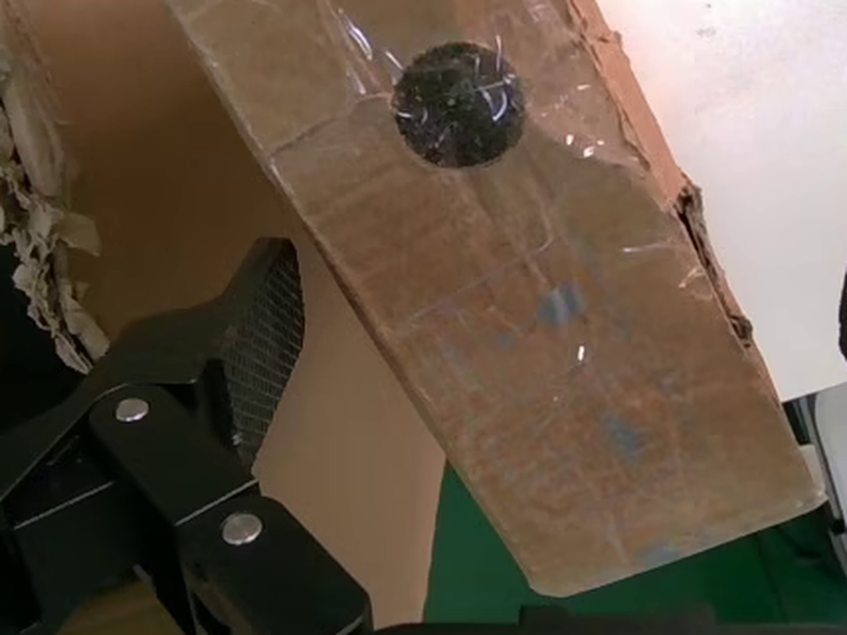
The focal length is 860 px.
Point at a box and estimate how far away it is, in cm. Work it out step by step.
Position in the image: (473, 194)
Opposite edges: (287, 198), (594, 5)
Apparent span = √((594 - 287)² + (198 - 5)²) = 363 px
Actual span ≈ 5.5 cm
Distance from the camera = focal length · actual span / apparent span = 860 · 5.5 / 363 = 13.0 cm
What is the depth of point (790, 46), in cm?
34.8
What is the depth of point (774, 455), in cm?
14.6
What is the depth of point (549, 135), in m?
0.127
